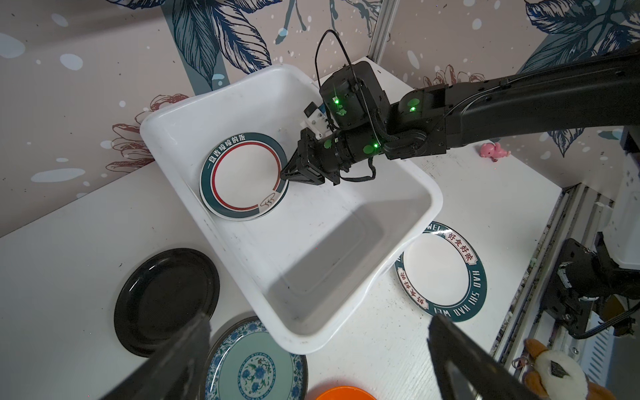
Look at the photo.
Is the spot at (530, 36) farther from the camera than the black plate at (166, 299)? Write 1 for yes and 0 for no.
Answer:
1
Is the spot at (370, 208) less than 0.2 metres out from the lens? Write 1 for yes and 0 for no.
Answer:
0
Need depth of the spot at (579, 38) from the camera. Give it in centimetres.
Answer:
I'd estimate 48.3 centimetres.
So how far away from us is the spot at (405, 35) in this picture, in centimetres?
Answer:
The spot at (405, 35) sits about 74.6 centimetres away.
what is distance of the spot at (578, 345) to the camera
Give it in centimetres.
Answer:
The spot at (578, 345) sits about 40.3 centimetres away.
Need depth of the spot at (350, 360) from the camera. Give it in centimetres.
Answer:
Its depth is about 35.8 centimetres.
